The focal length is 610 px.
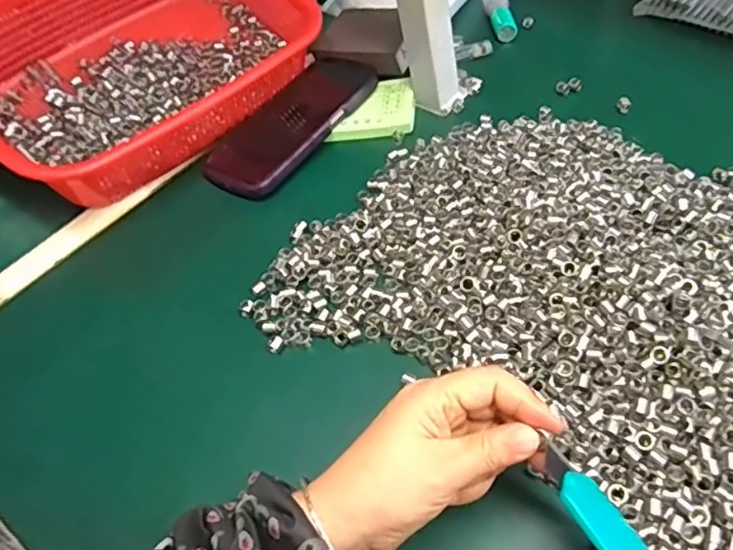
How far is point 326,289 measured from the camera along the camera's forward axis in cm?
44.6

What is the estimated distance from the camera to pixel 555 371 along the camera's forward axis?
34.9 cm

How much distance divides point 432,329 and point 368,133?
220mm

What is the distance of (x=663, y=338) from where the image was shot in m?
0.330

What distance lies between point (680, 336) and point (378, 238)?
0.223 metres

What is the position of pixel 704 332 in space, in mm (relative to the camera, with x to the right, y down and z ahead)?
(191, 33, 319)

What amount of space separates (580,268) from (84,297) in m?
0.375

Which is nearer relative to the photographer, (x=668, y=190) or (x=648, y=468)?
(x=648, y=468)

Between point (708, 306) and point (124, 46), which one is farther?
point (124, 46)

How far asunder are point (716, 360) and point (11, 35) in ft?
2.061

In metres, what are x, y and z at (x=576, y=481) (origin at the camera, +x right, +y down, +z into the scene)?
(0.095, 0.093, 0.262)

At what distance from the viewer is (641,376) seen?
329mm

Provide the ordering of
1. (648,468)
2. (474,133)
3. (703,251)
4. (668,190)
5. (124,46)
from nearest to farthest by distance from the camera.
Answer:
(648,468) < (703,251) < (668,190) < (474,133) < (124,46)

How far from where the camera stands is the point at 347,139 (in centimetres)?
55.3

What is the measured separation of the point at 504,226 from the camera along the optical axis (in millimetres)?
426

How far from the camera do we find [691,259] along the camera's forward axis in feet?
1.236

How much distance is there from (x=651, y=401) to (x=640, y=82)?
1.123ft

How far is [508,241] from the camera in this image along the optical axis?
41.7 cm

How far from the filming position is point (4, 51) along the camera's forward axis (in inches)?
23.75

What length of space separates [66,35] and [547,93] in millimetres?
450

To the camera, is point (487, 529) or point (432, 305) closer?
point (487, 529)

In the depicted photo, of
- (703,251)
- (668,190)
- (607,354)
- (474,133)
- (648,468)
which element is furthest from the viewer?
(474,133)

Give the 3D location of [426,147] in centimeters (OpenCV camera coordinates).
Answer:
(5.4, -10.7, 51.9)
